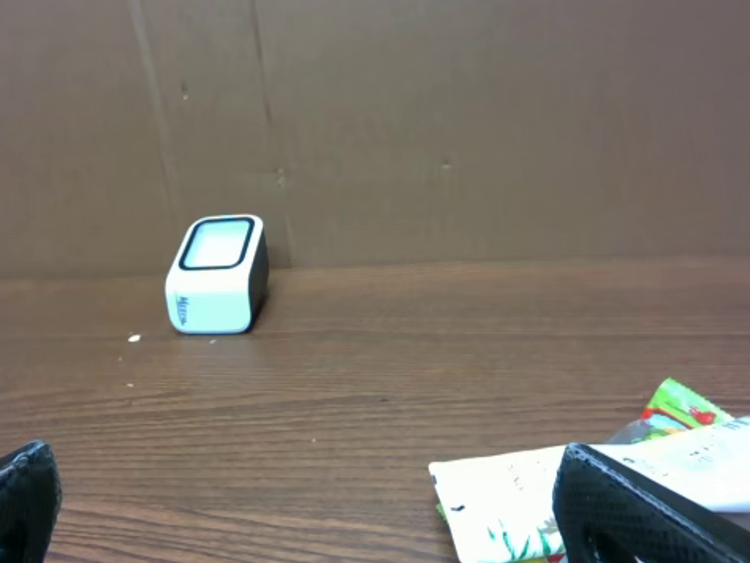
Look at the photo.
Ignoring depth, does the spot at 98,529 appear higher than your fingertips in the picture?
No.
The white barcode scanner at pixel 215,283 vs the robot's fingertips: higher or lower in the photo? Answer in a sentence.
In the photo, the white barcode scanner at pixel 215,283 appears higher than the robot's fingertips.
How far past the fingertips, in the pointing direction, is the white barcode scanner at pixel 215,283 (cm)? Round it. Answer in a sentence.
The forward offset of the white barcode scanner at pixel 215,283 from the gripper's fingertips along the approach axis is 39cm.
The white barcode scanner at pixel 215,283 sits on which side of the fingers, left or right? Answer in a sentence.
Measured against the claw, the white barcode scanner at pixel 215,283 lies left.
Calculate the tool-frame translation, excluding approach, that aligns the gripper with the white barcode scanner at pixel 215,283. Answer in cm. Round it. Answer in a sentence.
The in-plane displacement from the gripper axis to the white barcode scanner at pixel 215,283 amounts to 9cm to the left and 14cm down.
